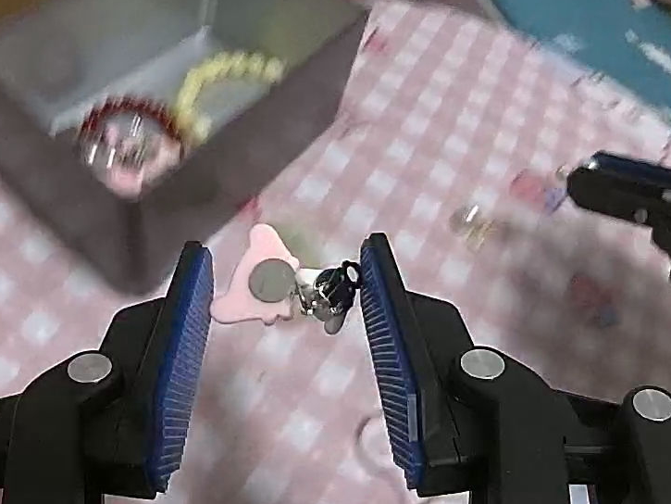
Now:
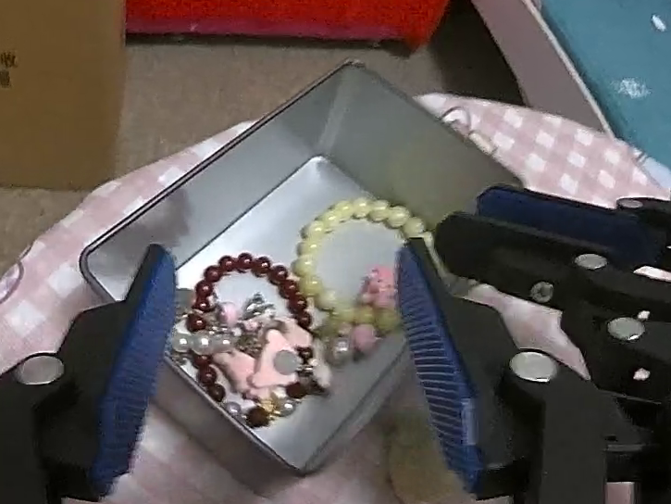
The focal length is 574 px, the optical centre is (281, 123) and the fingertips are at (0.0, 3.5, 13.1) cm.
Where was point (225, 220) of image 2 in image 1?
[114, 73]
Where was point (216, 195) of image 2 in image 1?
[107, 53]
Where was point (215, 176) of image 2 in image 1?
[100, 27]
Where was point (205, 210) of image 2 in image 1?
[98, 65]
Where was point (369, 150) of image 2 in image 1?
[243, 19]
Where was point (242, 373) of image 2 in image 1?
[121, 184]
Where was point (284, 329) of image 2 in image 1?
[159, 150]
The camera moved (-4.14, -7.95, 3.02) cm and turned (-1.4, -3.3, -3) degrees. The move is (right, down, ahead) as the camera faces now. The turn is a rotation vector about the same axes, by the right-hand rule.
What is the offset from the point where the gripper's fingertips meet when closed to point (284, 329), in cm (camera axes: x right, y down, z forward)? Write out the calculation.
Same point in image 1: (159, 150)
Lens distortion: small
With the camera's turn undone = (159, 150) rotated by (1.4, 3.3, 3) degrees = (192, 130)
Disparity in y = 130 − 329 = -199 px
Pixels from centre = 130 − 123 = 7 px
Depth = (focal length × move down − pixels from centre × move ahead) / disparity = (574 × (-7.95) − 7 × 3.02) / (-199) = (-4563.3 − 21.14) / (-199) = -4584.44 / (-199) = 23.0 cm
Right of the camera ≈ 0.1 cm
Down from the camera ≈ 8.6 cm
Offset = (right, down, depth) − fingertips = (0.1, 8.6, 23.0) − (0.0, 3.5, 13.1) = (0.1, 5.1, 9.9) cm
Between the fingers? no
